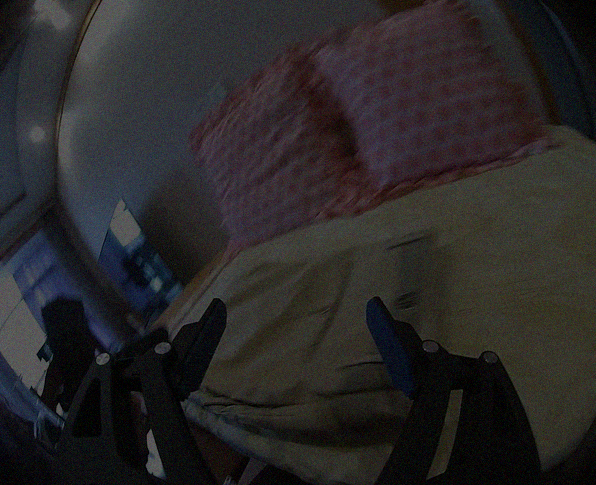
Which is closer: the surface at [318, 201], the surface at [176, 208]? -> The surface at [318, 201].
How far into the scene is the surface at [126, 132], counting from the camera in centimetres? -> 80.4 cm.
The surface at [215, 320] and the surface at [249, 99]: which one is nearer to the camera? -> The surface at [215, 320].
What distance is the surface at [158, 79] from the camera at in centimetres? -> 60.0 cm.
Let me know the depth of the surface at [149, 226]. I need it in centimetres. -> 113.3 cm.
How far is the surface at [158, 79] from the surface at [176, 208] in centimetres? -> 59.8 cm.
